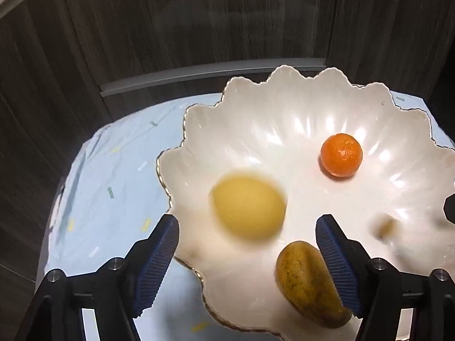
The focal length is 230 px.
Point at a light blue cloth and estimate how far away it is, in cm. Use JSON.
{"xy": [110, 172], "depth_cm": 24.5}
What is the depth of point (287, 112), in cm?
26.4
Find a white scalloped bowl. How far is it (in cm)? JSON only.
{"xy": [288, 104], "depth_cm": 26.2}
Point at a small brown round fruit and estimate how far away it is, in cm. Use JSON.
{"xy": [386, 226], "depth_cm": 19.4}
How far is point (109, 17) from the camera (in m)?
0.363
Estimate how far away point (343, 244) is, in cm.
8.6
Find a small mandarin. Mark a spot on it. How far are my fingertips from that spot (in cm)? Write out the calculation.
Where the fingertips would meet: at (246, 218), depth: about 13.1 cm
Small mandarin: at (341, 155), depth: about 21.3 cm
Ahead = object depth - fingertip depth = 21.3 - 13.1 = 8.2 cm
Right of the fingertips: about 9.1 cm
Down from the fingertips: about -3.6 cm
Straight-line distance = sqrt(ahead^2 + right^2 + down^2) = sqrt(8.2^2 + 9.1^2 + (-3.6)^2) = 12.8 cm
